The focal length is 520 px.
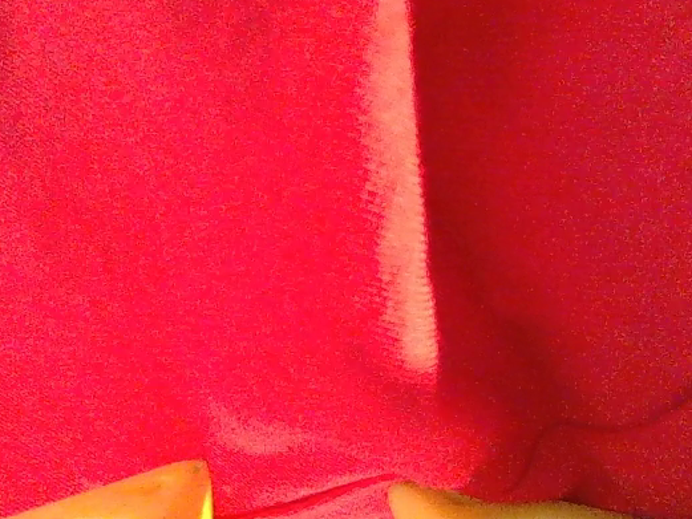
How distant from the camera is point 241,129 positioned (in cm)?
7.5

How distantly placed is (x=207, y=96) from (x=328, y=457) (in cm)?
6.0

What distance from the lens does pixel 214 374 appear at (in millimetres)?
89

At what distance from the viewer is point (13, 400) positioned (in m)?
0.10

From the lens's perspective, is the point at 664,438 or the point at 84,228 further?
the point at 84,228

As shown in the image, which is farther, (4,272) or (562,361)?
(4,272)

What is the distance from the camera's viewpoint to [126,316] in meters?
0.09

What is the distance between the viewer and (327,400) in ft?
0.27

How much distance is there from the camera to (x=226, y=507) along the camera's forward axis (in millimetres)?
95

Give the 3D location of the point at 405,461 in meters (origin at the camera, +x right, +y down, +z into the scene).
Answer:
(0.009, 0.032, 0.080)

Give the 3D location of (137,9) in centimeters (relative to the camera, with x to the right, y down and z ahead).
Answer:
(-2.8, -3.3, 7.0)

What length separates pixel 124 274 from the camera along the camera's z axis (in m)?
0.09

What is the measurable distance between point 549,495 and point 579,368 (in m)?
0.02

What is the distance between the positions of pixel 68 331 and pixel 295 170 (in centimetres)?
5.6

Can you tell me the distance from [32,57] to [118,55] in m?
0.01

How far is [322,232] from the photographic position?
77mm

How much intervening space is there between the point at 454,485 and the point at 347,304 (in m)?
0.03

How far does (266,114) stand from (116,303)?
0.04 m

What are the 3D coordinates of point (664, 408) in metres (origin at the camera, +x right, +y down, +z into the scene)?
(0.040, 0.019, 0.066)

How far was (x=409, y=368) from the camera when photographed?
2.98 inches
